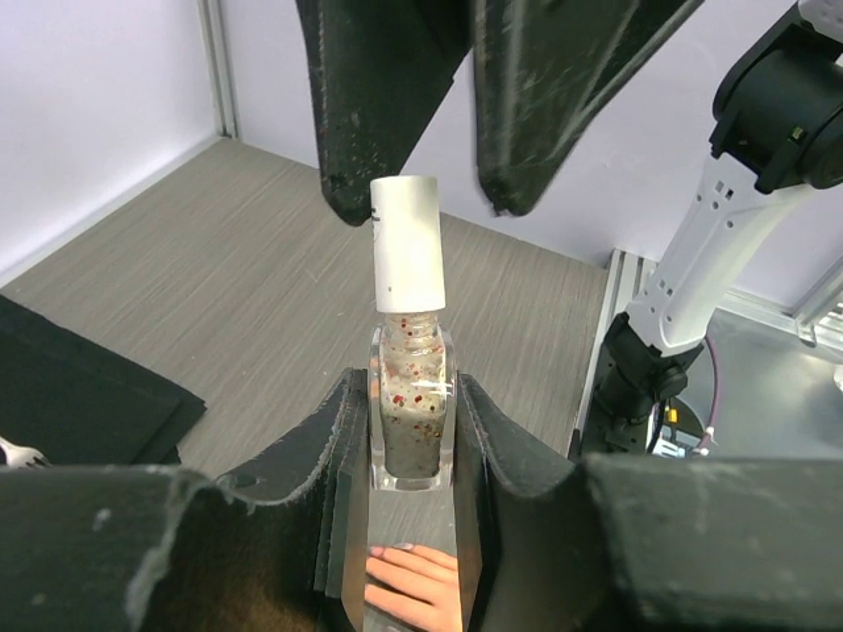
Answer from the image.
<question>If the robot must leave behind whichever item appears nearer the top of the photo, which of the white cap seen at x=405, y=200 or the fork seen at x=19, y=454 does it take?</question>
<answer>the fork</answer>
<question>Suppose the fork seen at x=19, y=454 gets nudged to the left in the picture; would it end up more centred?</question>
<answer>no</answer>
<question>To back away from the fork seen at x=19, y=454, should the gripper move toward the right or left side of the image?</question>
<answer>right</answer>
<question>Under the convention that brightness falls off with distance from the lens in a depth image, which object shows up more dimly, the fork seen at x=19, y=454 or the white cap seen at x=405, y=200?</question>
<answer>the fork</answer>
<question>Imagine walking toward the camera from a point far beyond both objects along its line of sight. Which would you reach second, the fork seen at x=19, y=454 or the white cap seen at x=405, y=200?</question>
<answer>the white cap</answer>
